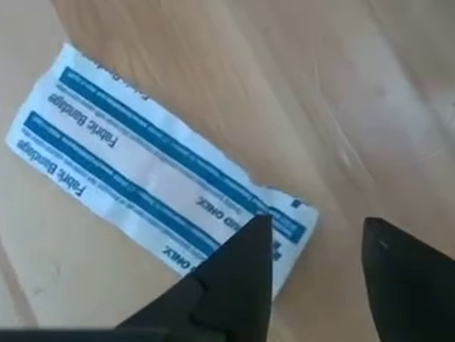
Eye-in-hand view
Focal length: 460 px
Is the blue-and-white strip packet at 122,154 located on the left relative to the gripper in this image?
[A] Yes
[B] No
A

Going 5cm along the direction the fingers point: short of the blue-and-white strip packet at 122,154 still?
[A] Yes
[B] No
B

